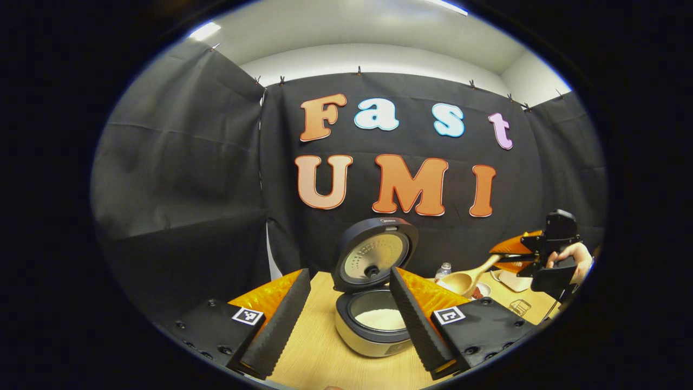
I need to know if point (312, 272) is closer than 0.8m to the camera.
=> no
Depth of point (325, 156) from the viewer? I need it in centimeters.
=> 85
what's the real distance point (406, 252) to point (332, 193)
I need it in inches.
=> 20
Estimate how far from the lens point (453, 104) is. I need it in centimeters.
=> 72
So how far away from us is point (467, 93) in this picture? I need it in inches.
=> 27
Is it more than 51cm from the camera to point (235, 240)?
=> yes
